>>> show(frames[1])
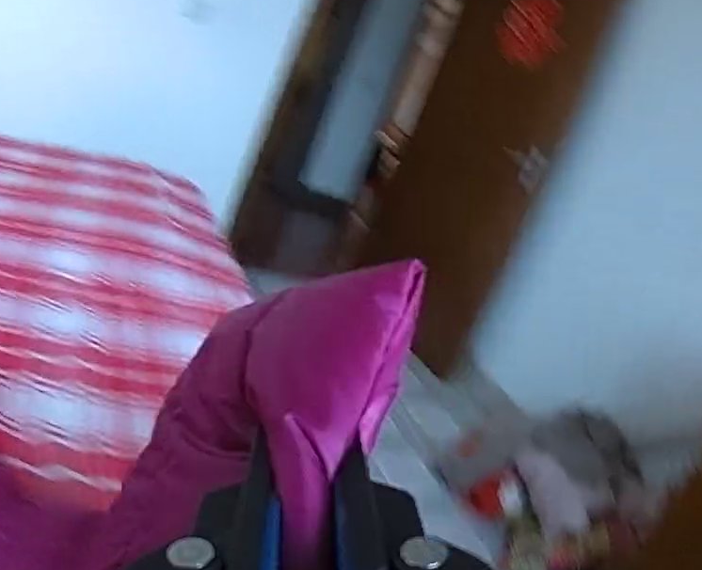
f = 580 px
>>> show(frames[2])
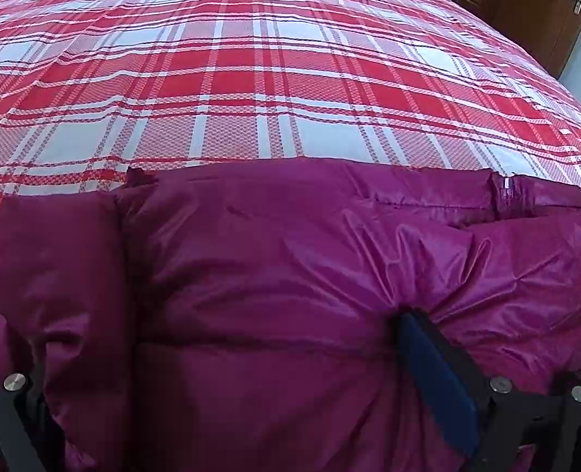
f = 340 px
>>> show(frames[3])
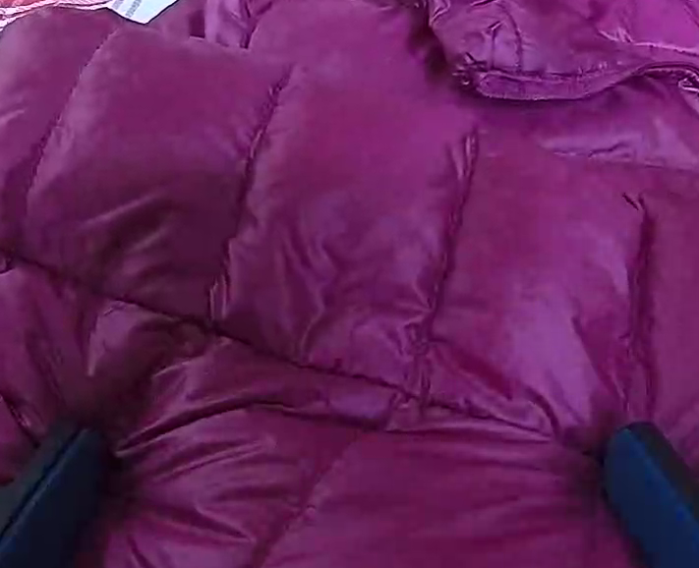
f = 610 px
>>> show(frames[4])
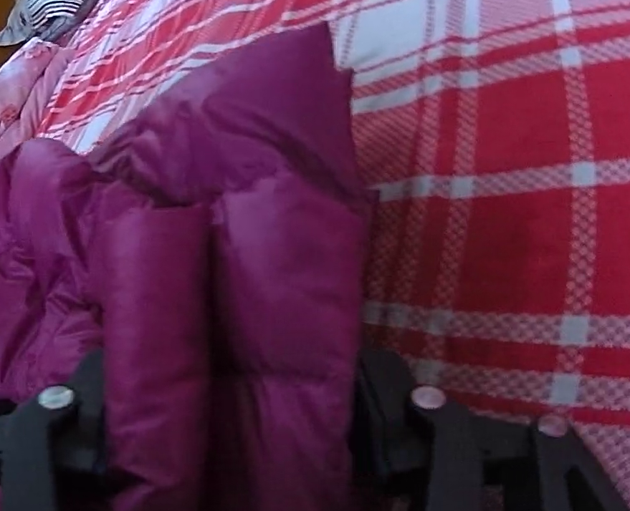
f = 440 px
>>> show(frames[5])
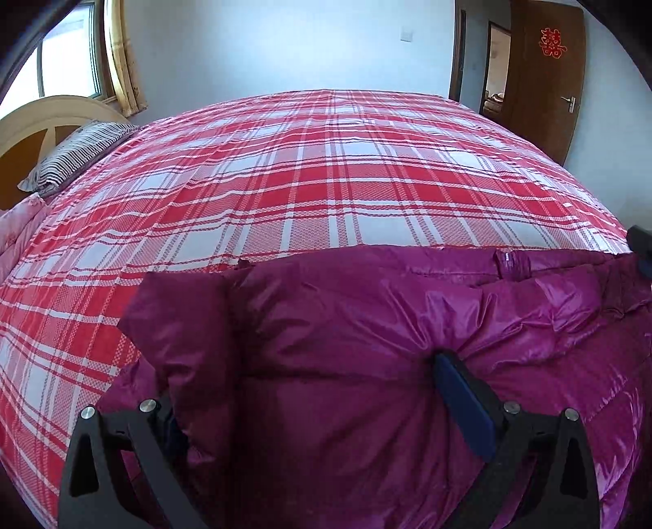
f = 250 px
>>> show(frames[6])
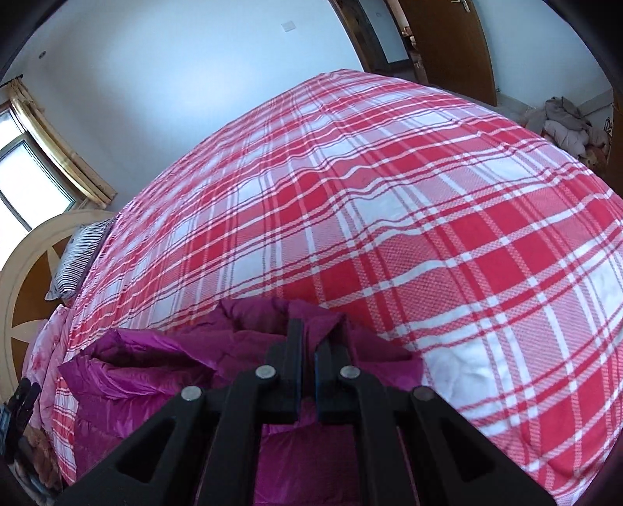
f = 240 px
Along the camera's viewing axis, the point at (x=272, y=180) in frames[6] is 0.4 m out.
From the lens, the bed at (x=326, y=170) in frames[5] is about 0.3 m away.
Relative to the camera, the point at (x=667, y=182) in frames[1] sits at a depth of 1.7 m.
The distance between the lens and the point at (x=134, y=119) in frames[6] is 1.5 m.
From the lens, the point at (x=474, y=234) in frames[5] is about 0.2 m away.
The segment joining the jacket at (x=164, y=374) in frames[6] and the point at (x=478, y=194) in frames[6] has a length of 0.3 m.
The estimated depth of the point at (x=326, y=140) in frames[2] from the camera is 0.2 m.
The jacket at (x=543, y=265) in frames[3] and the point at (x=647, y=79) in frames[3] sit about 0.1 m from each other.
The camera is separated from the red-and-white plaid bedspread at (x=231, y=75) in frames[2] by 0.2 m.
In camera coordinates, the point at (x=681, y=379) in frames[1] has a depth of 1.6 m.
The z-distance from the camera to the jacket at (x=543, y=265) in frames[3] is 0.1 m.
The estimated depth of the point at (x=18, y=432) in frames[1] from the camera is 0.4 m.
